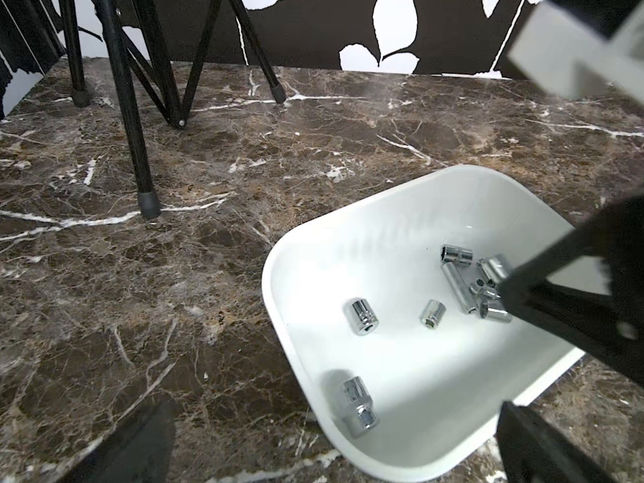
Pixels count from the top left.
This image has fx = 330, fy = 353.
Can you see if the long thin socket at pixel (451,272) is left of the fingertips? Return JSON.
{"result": false}

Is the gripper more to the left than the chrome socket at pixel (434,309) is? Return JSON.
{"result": true}

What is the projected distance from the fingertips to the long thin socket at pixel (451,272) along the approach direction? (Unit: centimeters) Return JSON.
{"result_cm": 19.0}

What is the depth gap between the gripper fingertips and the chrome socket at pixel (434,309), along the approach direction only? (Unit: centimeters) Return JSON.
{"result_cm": 15.7}

